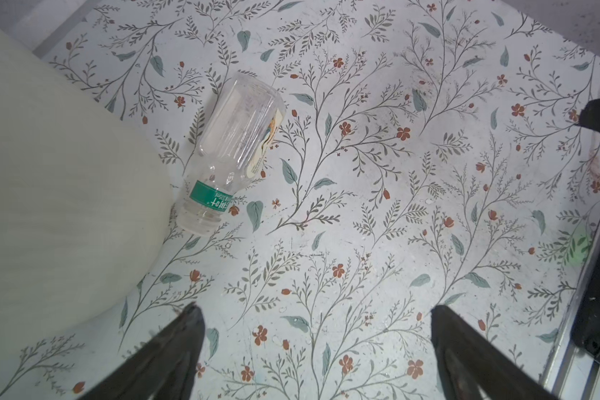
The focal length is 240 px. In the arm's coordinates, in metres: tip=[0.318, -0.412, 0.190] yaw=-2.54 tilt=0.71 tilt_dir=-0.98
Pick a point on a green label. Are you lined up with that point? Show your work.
Green label: pixel (206, 196)
Where the gripper would land if it went straight down: (317, 273)
Gap right in the image: about -0.112 m
Gap up in the image: about 0.075 m
Image right, in the arm's axes = (cos(yaw), sin(yaw)) = (cos(-2.54), sin(-2.54)) = (-0.824, -0.566)
Image up, in the arm's axes = (-sin(yaw), cos(yaw)) = (0.566, -0.824)
Move = gap right * image right + gap up * image up = -0.112 * (-0.824, -0.566) + 0.075 * (0.566, -0.824) = (0.135, 0.002) m
New position = tip + move = (0.318, -0.412) + (0.135, 0.002) = (0.453, -0.410) m
Distance to move = sqrt(0.135^2 + 0.002^2) = 0.135 m
Lined up (within 0.02 m)? 0.135 >= 0.02, so no
